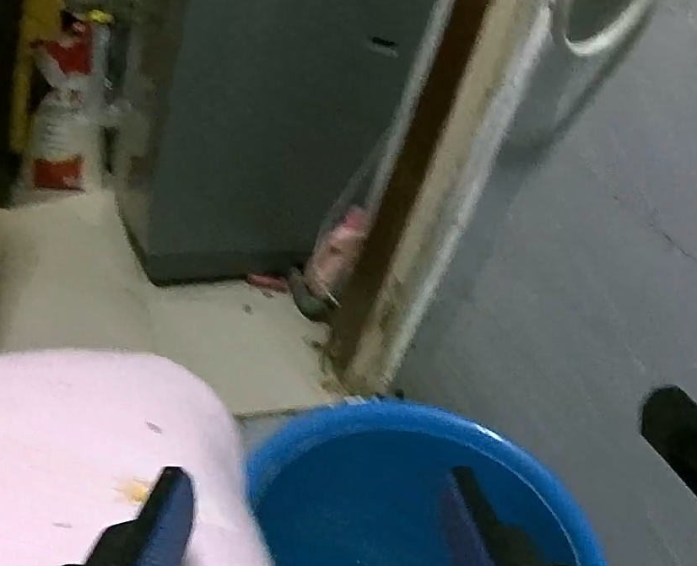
### camera to point (414,292) distance pls
Report lengths in m. A rough figure will do.
0.86

### camera to point (65,225) distance pls
Report lengths in m. A rough figure will do.
1.18

### camera to point (587,435) distance pls
Report lengths in m. A rough figure will do.
0.68

### camera to point (422,391) distance pls
Report lengths in m. A rough figure will do.
1.01

